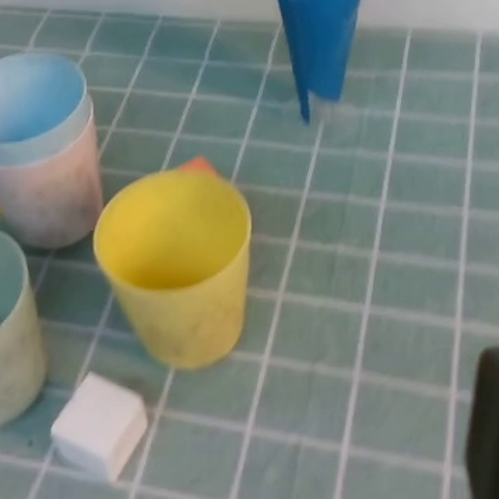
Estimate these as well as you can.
Input: Would the yellow cup make it through a 10 cm-wide passage? (yes/no)
Output: Yes
Input: Length of the yellow cup?
Output: ~11.0 cm
Input: Estimate how far from the lens the yellow cup is.
Output: ~48.9 cm
